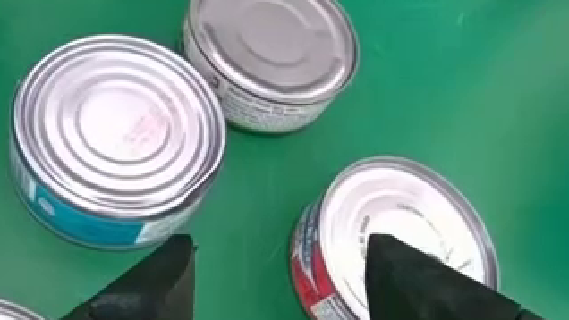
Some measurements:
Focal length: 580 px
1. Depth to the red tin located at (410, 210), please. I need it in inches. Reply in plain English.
Looks like 9.7 inches.
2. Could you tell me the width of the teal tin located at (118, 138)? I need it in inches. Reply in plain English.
Close to 3.1 inches.
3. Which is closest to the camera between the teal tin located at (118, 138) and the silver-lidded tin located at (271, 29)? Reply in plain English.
Going with the teal tin.
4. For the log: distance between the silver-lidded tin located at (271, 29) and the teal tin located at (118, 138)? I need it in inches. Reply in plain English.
Somewhere around 3.9 inches.
